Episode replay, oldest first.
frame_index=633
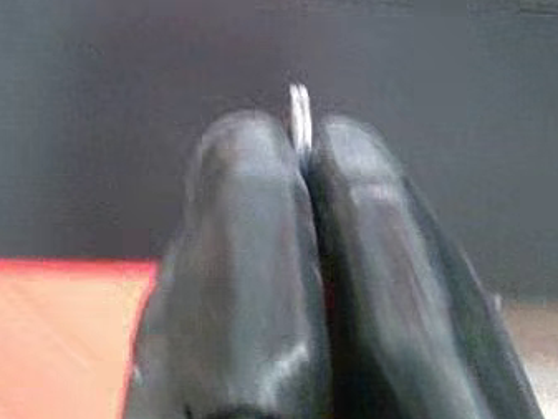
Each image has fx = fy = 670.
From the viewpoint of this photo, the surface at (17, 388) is 30.7 cm away.
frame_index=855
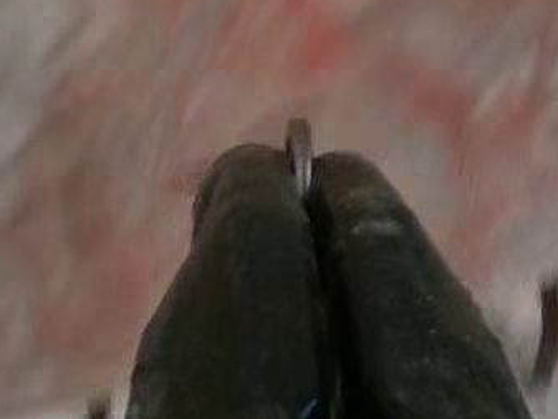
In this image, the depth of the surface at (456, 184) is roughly 39.3 cm.
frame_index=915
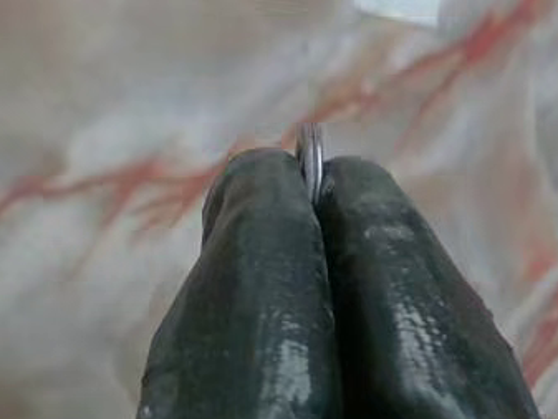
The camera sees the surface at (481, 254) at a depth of 27.6 cm.
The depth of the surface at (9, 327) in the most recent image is 17.8 cm.
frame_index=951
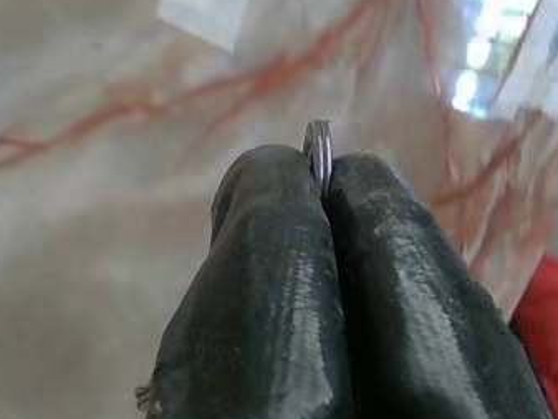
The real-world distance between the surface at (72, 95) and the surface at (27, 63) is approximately 1.7 cm.
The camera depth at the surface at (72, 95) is 18.1 cm.
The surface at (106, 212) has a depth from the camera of 21.0 cm.
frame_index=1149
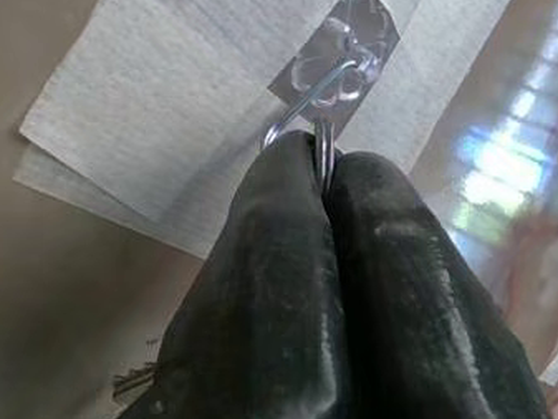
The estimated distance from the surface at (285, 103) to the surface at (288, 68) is 0.7 cm.
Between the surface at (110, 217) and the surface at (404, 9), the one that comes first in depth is the surface at (110, 217).
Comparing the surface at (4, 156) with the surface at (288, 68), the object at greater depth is the surface at (288, 68).
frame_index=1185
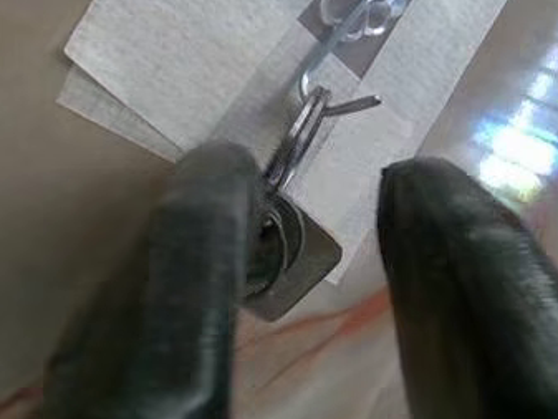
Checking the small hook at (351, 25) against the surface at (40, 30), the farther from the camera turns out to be the small hook at (351, 25).
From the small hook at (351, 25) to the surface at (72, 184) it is 5.9 cm.
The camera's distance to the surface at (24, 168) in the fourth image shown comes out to 18.1 cm.
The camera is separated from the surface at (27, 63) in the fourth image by 16.7 cm.
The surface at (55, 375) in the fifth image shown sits 11.2 cm from the camera.
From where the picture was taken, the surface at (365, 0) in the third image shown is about 19.3 cm away.
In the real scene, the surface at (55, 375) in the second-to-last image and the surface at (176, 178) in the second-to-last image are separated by 3.8 cm, point to point.
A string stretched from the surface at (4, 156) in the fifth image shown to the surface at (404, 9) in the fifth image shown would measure 7.9 cm.
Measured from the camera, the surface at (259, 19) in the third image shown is 17.7 cm away.
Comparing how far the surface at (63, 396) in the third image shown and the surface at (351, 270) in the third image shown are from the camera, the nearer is the surface at (351, 270) in the third image shown.
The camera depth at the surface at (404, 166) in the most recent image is 11.4 cm.
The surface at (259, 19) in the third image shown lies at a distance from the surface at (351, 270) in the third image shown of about 12.3 cm.
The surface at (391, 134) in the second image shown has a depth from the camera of 32.8 cm.
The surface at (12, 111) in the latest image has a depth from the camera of 9.1 cm.
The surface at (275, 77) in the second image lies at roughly 26.6 cm from the camera.
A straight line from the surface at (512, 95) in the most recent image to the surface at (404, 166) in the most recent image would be 7.9 cm long.
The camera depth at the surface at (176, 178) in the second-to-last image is 10.9 cm.
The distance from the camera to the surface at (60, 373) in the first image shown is 31.7 cm.
